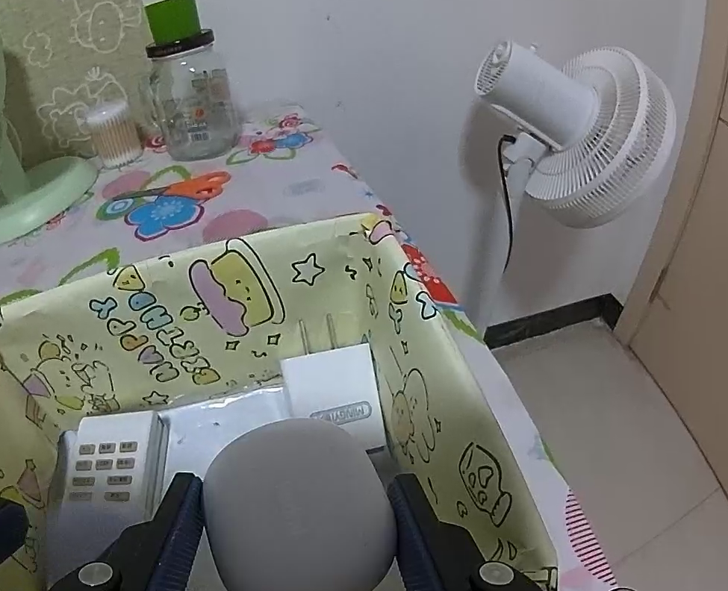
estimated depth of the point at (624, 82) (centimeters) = 49.4
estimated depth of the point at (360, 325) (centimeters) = 21.0
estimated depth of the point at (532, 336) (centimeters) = 125.7
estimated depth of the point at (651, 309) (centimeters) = 109.4
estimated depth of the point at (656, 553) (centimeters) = 78.4
